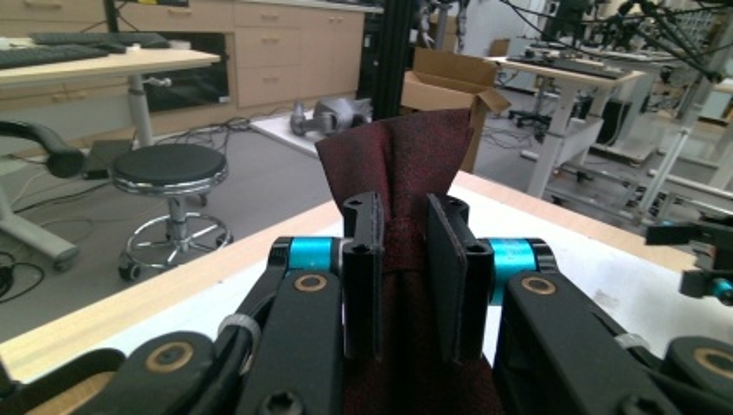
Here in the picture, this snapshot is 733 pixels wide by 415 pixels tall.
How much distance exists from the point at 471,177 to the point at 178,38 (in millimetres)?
2337

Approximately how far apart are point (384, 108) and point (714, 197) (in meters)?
1.90

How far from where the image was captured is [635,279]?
1.432ft

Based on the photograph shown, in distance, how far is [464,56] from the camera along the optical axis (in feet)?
6.92

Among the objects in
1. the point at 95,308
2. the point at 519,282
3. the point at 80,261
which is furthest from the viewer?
the point at 80,261

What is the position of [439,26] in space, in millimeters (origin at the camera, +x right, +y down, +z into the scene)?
(680, -1681, 3474)

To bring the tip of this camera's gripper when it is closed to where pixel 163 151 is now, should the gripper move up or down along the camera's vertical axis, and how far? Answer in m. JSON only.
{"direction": "up", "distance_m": 0.183}

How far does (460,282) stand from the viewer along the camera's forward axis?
78mm

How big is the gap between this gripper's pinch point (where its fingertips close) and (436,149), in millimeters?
35

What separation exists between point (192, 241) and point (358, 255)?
56.88 inches

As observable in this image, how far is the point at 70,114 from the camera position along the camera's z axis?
1.51 metres

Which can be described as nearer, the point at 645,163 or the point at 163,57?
the point at 163,57

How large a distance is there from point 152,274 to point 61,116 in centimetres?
80.8

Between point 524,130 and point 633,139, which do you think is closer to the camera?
point 633,139

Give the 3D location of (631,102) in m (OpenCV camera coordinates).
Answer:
(2.022, -0.800, 2.839)

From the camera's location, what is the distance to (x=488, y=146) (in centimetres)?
292.8

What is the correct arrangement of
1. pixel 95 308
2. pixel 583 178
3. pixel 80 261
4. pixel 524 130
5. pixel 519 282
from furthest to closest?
pixel 524 130 > pixel 583 178 > pixel 80 261 > pixel 95 308 > pixel 519 282

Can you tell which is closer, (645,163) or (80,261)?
(80,261)

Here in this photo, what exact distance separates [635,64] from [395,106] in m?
1.63

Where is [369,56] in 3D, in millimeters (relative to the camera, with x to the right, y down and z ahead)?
(23, -1483, 3669)

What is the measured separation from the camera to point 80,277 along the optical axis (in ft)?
4.10

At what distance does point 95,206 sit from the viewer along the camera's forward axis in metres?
1.63

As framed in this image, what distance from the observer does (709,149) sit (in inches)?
92.92

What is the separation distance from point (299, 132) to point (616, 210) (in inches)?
77.97

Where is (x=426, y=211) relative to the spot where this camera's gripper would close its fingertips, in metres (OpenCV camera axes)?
(0.010, -0.006, 0.008)

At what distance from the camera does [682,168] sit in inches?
89.50

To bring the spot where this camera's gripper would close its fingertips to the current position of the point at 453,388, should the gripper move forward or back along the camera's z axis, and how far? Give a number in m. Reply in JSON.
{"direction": "back", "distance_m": 0.028}
